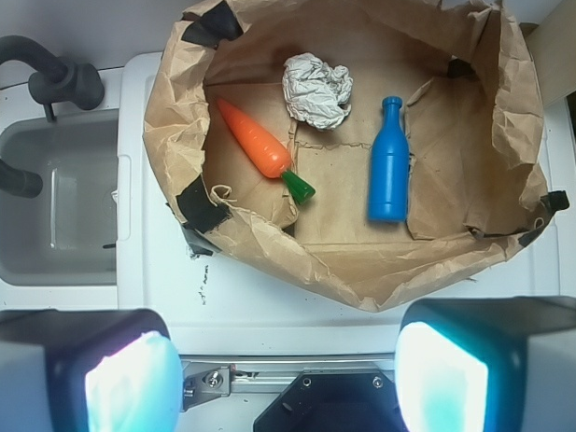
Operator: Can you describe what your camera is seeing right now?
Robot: I see an open brown paper bag holding a toy-like carrot, a blue bottle and a crumpled silvery-white ball, on a white surface beside a grey sink, with my gripper's glowing fingers at the bottom corners.
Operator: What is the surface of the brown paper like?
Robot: It is creased and wrinkled, with visible fold lines.
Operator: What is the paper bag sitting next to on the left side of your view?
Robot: It is next to a grey sink basin with a dark faucet.
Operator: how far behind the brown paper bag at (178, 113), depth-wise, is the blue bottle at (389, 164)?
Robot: 72 mm
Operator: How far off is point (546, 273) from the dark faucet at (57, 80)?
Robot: 492 mm
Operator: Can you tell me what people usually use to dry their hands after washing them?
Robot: A towel
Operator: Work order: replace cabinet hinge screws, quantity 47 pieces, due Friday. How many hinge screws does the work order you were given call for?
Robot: 47 pieces
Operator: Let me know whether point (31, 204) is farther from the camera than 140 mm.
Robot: Yes
